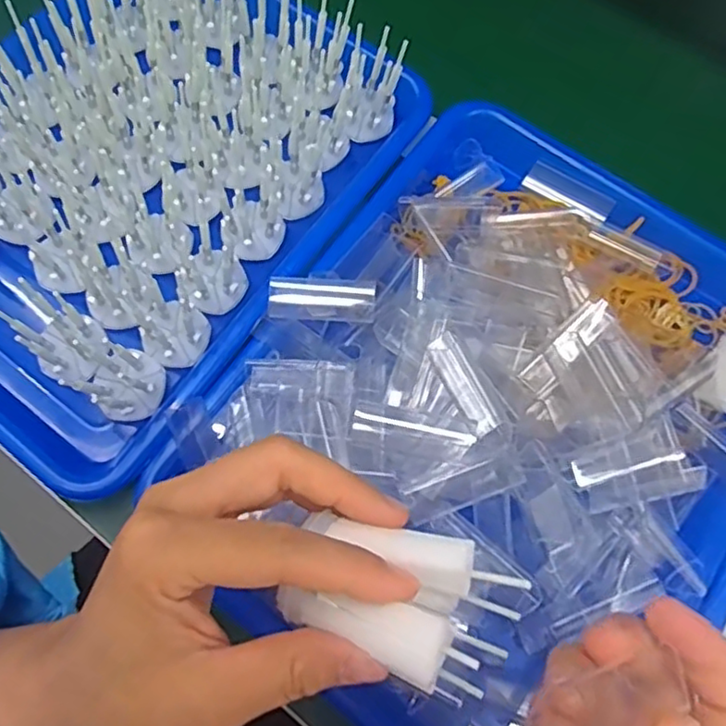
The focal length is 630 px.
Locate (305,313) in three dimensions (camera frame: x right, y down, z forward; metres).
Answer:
(-0.033, -0.027, 0.335)

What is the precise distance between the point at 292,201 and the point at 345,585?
250 mm

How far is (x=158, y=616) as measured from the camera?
188mm

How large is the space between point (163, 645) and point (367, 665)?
0.062 meters

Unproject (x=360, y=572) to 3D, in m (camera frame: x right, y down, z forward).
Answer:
(-0.003, 0.062, 0.197)

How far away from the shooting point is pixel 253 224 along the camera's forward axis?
0.366 metres

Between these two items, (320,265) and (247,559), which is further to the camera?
(320,265)

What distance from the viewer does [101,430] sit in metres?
0.329

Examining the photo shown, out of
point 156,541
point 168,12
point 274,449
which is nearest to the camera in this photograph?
point 156,541

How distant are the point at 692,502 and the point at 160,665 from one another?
27.8cm

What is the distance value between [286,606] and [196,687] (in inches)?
1.45

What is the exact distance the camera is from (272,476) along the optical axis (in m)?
0.213

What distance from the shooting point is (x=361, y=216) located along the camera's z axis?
36.7 centimetres

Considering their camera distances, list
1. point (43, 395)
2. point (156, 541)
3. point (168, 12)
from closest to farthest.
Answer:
1. point (156, 541)
2. point (43, 395)
3. point (168, 12)

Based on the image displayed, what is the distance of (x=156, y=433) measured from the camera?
1.030 ft

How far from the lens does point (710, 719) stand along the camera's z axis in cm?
21.6

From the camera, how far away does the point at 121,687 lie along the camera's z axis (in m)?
0.188

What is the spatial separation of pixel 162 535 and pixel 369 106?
1.024ft

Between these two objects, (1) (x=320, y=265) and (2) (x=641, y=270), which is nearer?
(1) (x=320, y=265)

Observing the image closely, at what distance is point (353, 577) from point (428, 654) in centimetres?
2.9

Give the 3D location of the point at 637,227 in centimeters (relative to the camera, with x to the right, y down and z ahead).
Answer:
(16.1, -8.4, 40.3)

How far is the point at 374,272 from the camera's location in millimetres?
355

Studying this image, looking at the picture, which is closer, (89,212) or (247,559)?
(247,559)
